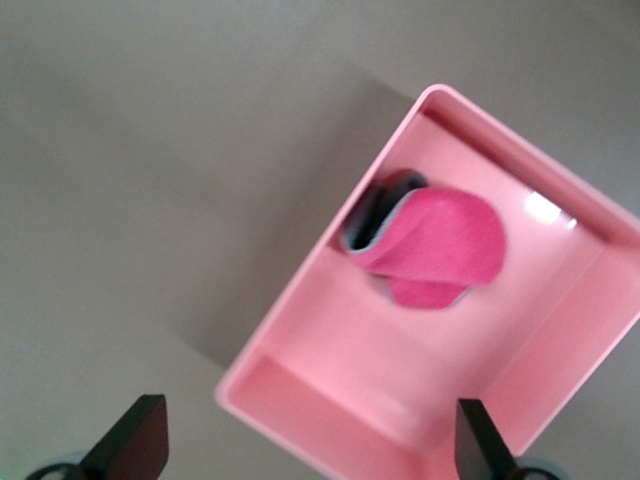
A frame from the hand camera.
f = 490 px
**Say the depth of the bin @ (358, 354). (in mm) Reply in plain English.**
That's 508 mm.

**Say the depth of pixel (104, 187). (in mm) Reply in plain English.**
That's 507 mm.

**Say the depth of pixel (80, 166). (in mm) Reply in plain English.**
That's 506 mm.

